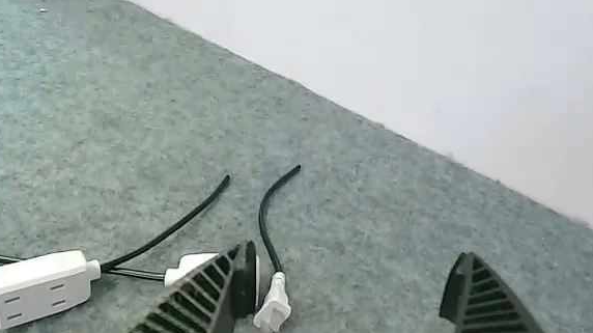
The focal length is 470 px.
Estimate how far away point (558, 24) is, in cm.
35.2
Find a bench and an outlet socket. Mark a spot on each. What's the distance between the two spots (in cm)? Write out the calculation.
Bench: pixel (79, 101), depth ~ 41.8 cm
Outlet socket: pixel (41, 288), depth ~ 25.5 cm
Offset across the image ~ 13.5 cm
Depth offset = 41.8 - 25.5 = 16.3 cm
Distance = sqrt(offset across the image**2 + depth offset**2) = sqrt(13.5**2 + 16.3**2) = 21.2 cm
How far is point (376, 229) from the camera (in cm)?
35.7
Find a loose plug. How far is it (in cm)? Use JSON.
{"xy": [273, 308], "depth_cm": 27.7}
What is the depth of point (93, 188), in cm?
34.2
